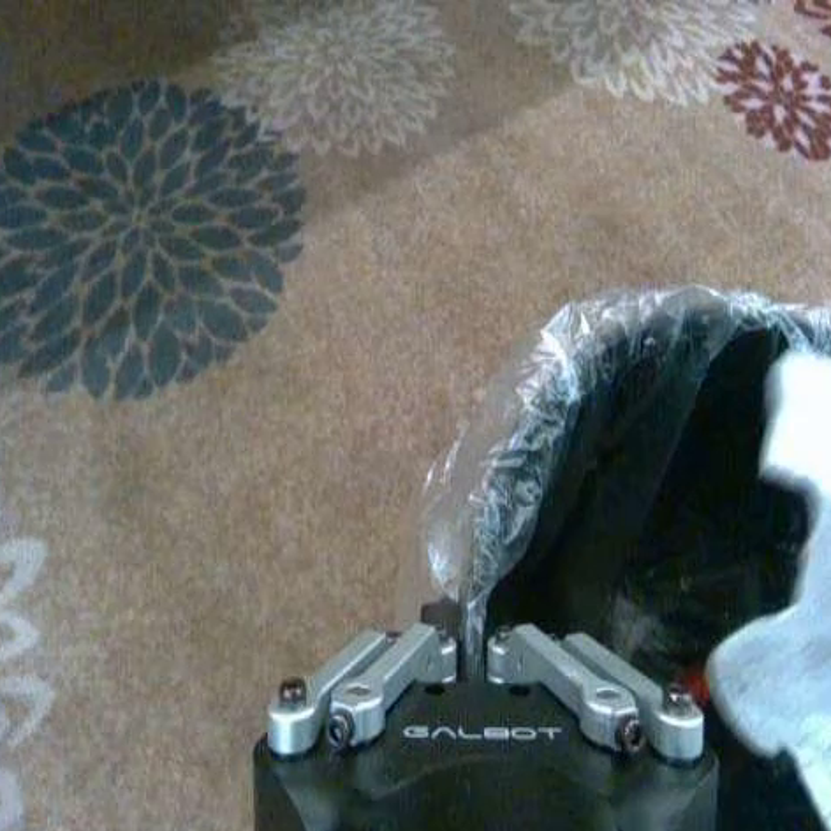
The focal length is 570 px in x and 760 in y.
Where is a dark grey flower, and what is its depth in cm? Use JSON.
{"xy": [124, 245], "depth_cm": 62.2}
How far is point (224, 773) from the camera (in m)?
0.437
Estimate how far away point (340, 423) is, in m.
0.566
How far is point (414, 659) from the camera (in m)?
0.147
